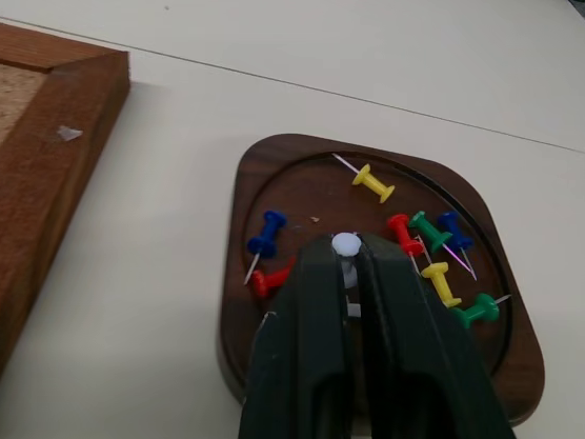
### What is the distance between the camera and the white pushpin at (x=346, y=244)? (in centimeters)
Roughly 9.6 cm.

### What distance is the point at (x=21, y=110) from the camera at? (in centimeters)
That's 12.0 cm.

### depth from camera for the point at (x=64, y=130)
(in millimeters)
It's roughly 117 mm from the lens.

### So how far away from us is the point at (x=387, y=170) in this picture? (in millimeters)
163 mm from the camera.

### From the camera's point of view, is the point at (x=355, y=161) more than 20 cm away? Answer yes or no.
no

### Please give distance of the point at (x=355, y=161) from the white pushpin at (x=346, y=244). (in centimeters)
~7.1 cm

